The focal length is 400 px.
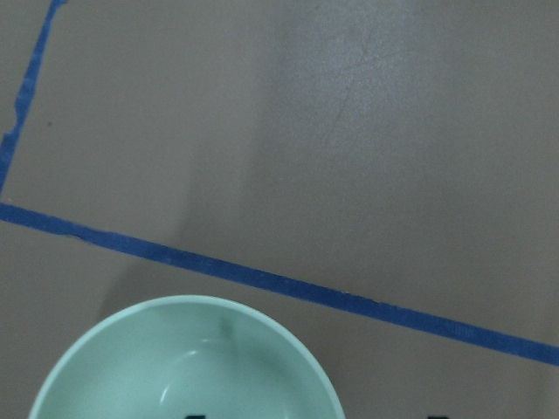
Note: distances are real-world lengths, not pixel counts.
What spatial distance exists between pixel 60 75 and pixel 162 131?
0.070 metres

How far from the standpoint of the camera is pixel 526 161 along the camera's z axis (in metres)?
0.224

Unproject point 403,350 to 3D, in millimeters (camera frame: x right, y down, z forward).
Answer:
(66, 76, 215)

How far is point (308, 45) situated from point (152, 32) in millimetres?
92

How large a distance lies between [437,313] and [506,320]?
37mm

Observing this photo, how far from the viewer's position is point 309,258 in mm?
221

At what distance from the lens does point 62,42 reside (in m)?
0.239

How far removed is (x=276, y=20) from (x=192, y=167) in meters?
0.099

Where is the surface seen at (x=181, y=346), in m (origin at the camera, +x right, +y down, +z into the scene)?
(-0.050, 0.070, 0.204)

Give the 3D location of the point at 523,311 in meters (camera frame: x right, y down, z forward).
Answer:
(0.130, 0.055, 0.216)

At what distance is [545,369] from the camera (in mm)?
212

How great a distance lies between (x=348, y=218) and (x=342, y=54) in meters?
0.095

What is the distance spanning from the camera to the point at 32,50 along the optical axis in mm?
239

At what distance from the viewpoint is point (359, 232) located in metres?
0.222

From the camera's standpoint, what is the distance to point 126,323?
0.177 metres

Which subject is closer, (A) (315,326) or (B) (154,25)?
(A) (315,326)

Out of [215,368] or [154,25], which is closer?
[215,368]

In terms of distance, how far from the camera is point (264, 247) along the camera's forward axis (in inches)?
8.77

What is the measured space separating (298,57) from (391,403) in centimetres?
19.8

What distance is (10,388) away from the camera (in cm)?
21.7
